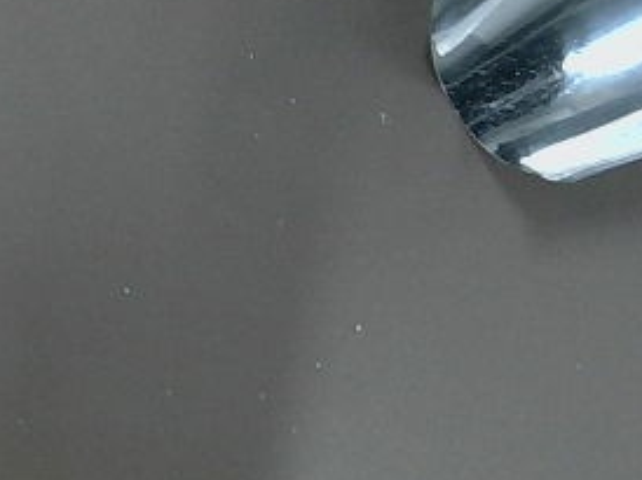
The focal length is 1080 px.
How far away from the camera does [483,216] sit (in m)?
0.325

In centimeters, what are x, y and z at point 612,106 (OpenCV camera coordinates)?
(8.4, -3.8, 30.9)

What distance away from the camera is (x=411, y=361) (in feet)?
1.073

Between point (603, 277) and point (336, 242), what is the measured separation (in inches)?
3.14

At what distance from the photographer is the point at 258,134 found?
1.075ft

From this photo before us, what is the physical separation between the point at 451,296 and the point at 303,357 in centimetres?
4.8

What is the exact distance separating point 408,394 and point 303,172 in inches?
2.89

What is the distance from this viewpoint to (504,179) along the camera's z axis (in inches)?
12.77

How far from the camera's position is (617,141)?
310 millimetres

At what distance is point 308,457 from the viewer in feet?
1.081

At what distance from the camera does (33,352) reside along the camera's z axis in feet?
1.094

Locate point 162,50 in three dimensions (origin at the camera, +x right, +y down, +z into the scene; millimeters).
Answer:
(-49, -58, 329)

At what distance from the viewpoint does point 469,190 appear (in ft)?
1.066

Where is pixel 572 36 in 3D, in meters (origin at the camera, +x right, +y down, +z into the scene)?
(0.072, -0.058, 0.307)

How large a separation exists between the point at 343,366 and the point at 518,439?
0.056 m

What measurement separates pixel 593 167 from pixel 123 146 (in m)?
0.141

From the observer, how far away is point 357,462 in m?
0.329

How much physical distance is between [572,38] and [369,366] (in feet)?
0.372
